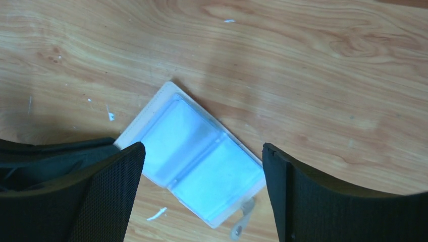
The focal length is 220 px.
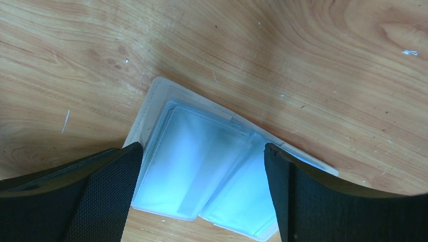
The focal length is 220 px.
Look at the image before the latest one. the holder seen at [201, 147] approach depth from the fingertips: 5 cm
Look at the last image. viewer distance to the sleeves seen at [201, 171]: 17 cm
